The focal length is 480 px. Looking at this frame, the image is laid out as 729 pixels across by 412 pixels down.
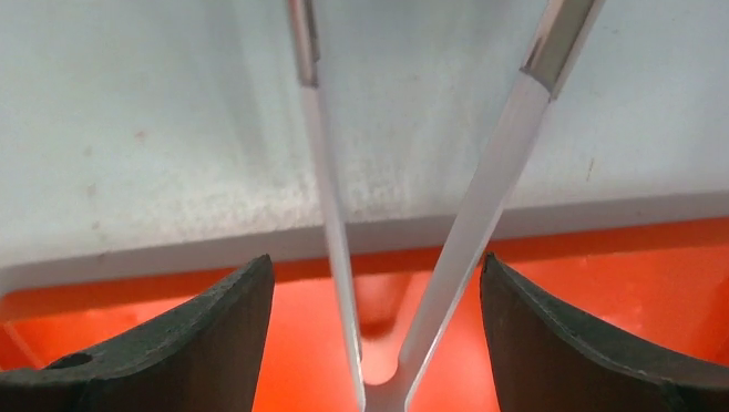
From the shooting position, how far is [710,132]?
0.522ft

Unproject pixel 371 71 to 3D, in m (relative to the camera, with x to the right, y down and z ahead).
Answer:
(0.002, -0.040, 0.142)

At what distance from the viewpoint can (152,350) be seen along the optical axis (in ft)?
0.263

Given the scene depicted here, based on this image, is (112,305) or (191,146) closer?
(191,146)

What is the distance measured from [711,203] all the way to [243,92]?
17.6 centimetres

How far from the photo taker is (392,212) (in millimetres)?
172

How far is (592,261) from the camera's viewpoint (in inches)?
7.51

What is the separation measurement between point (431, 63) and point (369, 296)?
0.098 m

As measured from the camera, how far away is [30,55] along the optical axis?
0.135 metres

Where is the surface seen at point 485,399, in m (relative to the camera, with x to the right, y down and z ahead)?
(0.064, 0.102, 0.248)

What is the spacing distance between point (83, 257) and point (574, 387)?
0.561 ft

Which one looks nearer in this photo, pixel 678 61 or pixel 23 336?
pixel 678 61

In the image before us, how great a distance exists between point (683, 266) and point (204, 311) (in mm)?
193

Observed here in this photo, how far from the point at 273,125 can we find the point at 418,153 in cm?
4.8

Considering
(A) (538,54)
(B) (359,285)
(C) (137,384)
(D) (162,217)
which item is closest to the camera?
(C) (137,384)

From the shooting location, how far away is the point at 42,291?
0.602 feet

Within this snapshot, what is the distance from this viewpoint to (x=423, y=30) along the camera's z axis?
135 millimetres

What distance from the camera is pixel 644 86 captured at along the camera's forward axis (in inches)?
5.84

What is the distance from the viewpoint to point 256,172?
160 mm

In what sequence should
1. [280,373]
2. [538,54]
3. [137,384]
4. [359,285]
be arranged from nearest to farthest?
[137,384] < [538,54] < [359,285] < [280,373]

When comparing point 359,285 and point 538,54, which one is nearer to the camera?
point 538,54

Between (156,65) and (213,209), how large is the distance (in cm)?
5.1

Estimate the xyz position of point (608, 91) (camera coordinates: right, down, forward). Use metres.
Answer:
(0.078, -0.036, 0.149)
